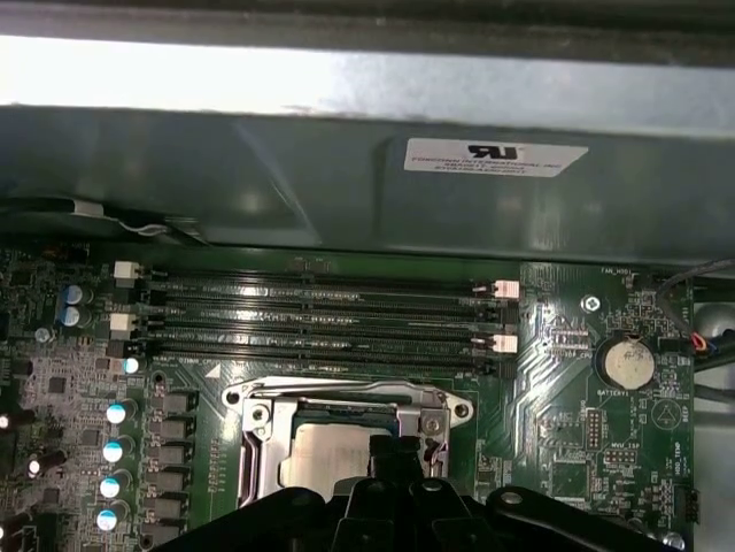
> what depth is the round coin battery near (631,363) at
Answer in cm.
It's 18.1 centimeters away.
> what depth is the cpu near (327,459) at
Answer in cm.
It's 17.8 centimeters away.
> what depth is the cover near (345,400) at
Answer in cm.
It's 18.4 centimeters away.
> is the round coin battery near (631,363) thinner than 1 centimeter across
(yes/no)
no
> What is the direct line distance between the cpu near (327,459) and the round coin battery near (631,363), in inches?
About 5.0 inches apart.
